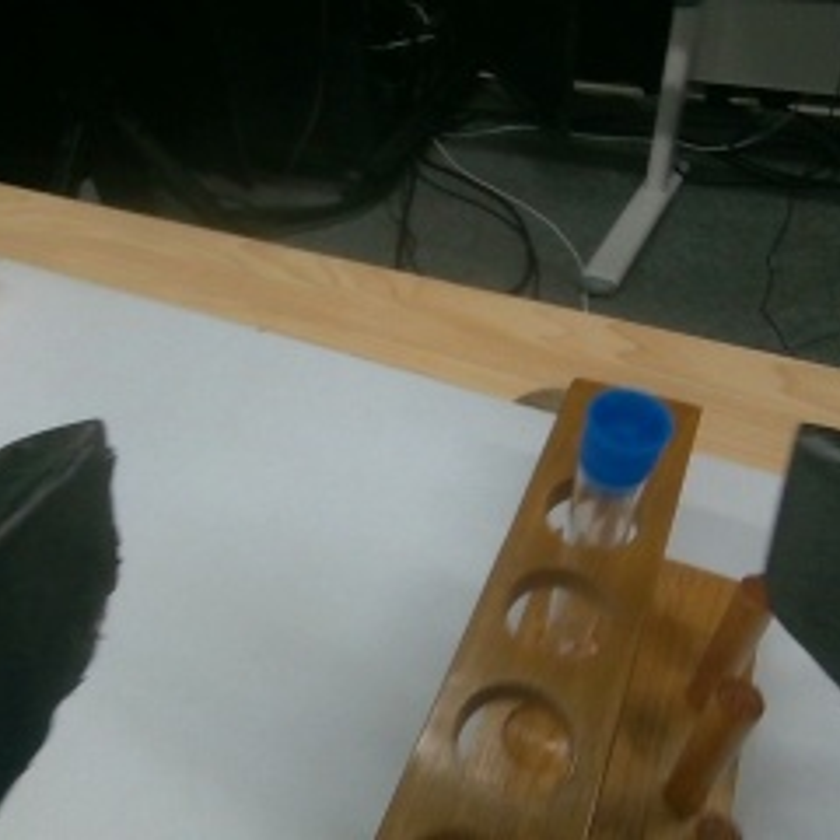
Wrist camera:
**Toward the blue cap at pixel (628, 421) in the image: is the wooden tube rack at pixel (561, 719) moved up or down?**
up

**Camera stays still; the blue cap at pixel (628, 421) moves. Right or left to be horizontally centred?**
left

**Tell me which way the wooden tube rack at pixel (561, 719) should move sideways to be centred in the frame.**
left

